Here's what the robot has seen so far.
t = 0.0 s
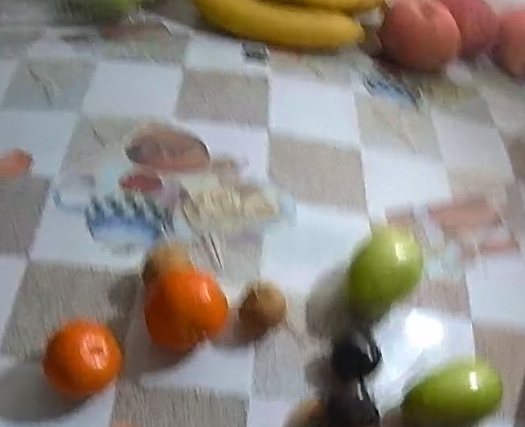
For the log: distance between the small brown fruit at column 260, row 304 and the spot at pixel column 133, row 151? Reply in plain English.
About 5.7 inches, straight-line.

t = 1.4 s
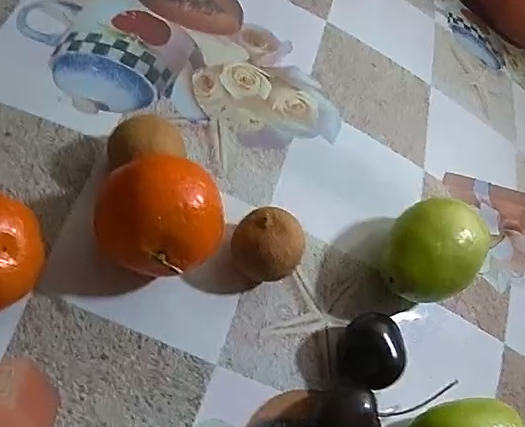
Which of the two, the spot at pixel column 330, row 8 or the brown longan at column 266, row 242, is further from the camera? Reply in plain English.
I'd go with the spot at pixel column 330, row 8.

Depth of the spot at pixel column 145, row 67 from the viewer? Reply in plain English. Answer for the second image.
Roughly 7.9 inches from the viewpoint.

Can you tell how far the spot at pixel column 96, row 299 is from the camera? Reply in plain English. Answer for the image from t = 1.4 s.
Close to 6.1 inches.

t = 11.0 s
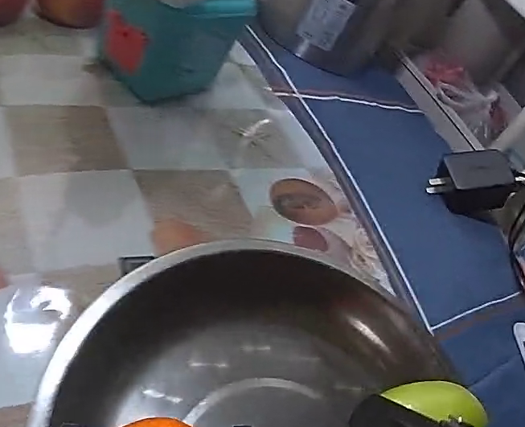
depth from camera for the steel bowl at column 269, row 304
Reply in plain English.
Its depth is about 10.1 inches.

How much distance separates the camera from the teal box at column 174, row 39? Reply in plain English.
I'd estimate 11.7 inches.

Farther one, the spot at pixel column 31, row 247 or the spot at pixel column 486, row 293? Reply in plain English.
The spot at pixel column 486, row 293 is further away.

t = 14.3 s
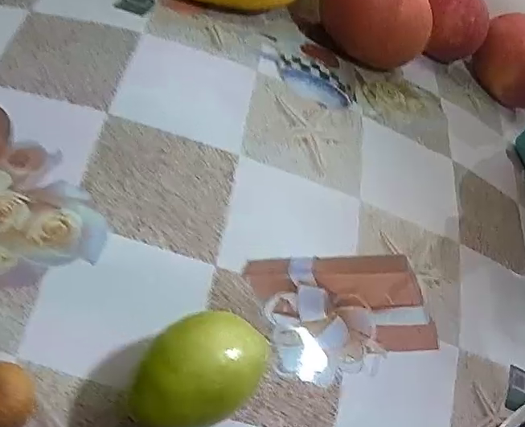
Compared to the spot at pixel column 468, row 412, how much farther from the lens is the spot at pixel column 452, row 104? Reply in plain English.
4.7 inches, approximately.

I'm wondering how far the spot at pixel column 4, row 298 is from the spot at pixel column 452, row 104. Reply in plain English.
About 12.5 inches.

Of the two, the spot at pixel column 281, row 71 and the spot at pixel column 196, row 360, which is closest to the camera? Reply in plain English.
The spot at pixel column 196, row 360 is closer.

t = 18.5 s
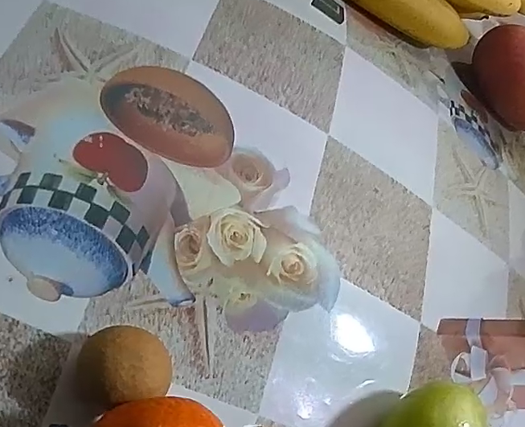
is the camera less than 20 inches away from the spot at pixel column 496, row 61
Yes

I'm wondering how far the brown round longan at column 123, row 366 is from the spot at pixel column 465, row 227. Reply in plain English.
About 7.8 inches apart.

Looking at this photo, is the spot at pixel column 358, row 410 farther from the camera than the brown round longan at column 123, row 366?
Yes

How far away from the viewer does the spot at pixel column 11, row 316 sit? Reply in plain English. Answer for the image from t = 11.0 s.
Around 7.7 inches.

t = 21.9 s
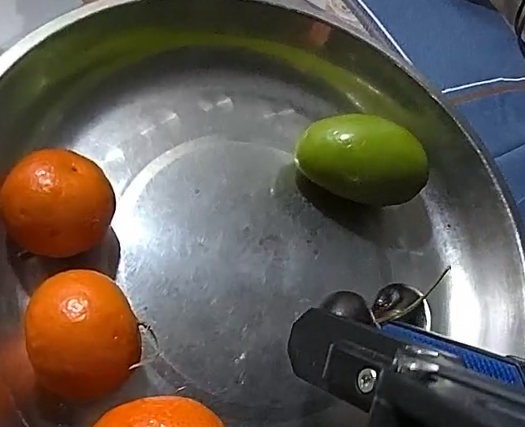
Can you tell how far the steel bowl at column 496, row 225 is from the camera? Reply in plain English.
About 8.3 inches from the camera.

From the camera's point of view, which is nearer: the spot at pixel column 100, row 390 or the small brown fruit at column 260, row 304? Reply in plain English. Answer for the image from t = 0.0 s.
The spot at pixel column 100, row 390 sits closer.

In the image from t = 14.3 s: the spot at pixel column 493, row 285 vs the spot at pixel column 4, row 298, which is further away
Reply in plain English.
I think the spot at pixel column 493, row 285.

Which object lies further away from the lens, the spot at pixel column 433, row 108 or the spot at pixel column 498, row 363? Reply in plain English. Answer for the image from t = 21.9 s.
The spot at pixel column 433, row 108 lies farther out.

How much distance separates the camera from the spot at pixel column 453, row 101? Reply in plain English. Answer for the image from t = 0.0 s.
It's about 16.3 inches away.

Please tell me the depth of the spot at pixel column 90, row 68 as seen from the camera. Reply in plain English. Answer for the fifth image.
The depth is 6.9 inches.

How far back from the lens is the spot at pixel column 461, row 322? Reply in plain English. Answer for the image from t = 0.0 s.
Around 11.0 inches.

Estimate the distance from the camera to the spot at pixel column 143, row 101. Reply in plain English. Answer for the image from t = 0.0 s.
It's 13.8 inches away.

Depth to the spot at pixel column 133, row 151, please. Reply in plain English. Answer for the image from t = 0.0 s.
Somewhere near 12.6 inches.

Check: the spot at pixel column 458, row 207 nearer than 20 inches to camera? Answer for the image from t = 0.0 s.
Yes

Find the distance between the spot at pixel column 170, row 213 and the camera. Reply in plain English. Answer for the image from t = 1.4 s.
5.5 inches or so.

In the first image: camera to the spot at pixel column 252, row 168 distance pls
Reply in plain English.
Its depth is about 12.8 inches.

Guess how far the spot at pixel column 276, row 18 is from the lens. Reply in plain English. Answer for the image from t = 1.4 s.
Close to 9.4 inches.

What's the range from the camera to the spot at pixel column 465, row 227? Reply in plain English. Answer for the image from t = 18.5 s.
The depth is 9.9 inches.

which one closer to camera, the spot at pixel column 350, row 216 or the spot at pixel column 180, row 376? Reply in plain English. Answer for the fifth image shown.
The spot at pixel column 180, row 376 sits closer.

